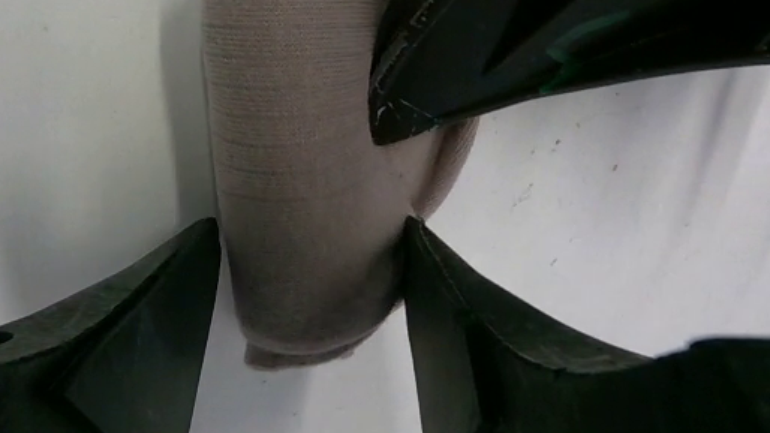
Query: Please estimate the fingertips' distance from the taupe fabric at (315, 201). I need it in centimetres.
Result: I estimate 2.3 centimetres.
